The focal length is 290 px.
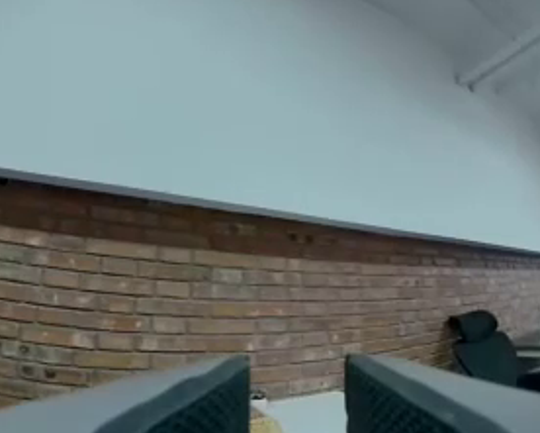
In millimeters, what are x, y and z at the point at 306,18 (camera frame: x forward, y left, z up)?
(1414, -178, 1070)

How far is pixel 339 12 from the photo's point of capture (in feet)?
5.193

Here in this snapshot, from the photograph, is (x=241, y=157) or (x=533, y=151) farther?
(x=533, y=151)

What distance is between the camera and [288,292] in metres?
1.110

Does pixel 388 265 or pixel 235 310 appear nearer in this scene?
pixel 235 310

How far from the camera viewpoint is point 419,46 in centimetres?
192.2

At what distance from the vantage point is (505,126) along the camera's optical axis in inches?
89.76

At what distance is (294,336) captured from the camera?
106.6 centimetres

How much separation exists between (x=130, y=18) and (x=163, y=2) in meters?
0.178

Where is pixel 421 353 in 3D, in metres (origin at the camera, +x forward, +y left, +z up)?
(1.280, -0.744, -0.690)

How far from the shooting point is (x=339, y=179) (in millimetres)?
1181

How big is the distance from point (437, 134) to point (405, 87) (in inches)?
13.92

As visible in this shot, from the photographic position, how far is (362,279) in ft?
4.148

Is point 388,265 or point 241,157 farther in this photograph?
point 388,265

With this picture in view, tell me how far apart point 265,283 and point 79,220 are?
0.677 meters

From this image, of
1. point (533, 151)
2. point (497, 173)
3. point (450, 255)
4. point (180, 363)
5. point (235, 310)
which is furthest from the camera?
point (533, 151)

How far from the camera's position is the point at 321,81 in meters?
1.311

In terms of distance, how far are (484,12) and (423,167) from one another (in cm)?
172.4

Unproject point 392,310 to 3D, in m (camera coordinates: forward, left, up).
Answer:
(1.281, -0.569, -0.446)

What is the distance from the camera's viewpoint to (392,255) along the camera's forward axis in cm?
137.6

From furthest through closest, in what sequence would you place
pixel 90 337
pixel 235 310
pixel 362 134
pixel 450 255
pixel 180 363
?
pixel 450 255
pixel 362 134
pixel 235 310
pixel 180 363
pixel 90 337

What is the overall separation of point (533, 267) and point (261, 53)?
2.836 meters

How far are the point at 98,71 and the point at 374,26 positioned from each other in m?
1.712
